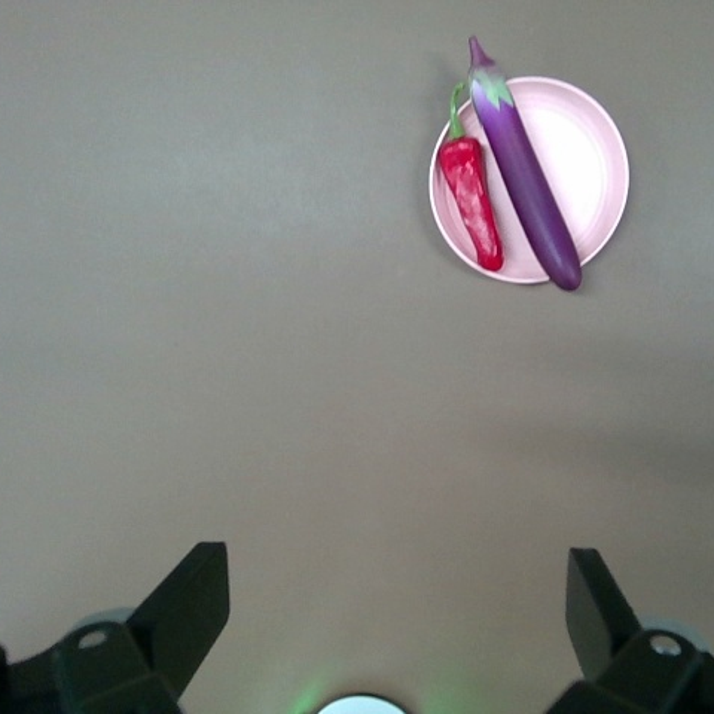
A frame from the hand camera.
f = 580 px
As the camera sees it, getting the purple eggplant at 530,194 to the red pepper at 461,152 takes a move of 6.4 cm to the left, 4.6 cm up and 1.6 cm forward.
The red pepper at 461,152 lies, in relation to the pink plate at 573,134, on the left side of it in the image.
